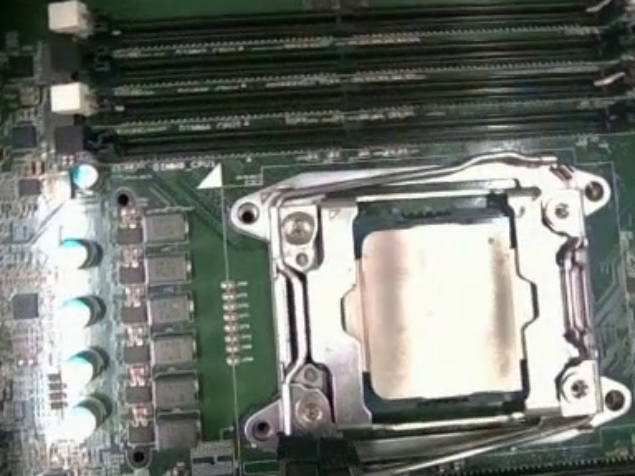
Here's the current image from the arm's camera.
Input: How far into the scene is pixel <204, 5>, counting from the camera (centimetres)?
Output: 17.4
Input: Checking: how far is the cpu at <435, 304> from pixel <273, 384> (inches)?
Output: 1.8
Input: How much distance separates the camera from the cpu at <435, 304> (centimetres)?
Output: 17.1
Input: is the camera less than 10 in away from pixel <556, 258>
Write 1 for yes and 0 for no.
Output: 1
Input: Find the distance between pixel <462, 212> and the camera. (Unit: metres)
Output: 0.175
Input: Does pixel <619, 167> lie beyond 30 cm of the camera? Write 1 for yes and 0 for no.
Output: 0
